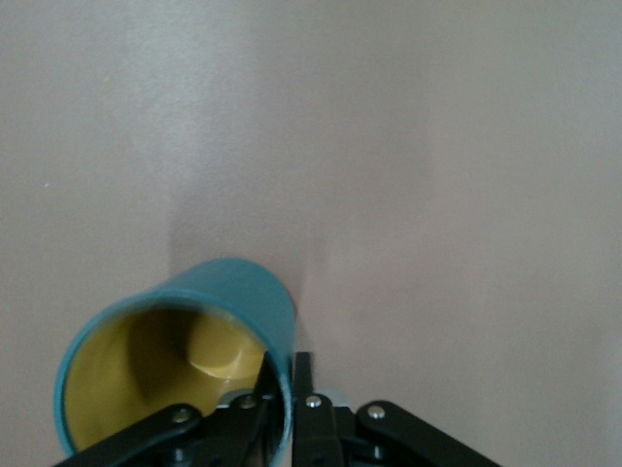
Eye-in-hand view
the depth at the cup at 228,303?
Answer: 13.4 cm
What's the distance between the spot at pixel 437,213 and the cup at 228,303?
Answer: 14.1 cm
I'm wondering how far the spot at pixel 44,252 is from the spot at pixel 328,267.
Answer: 15.9 cm
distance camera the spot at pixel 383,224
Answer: 22.0 cm
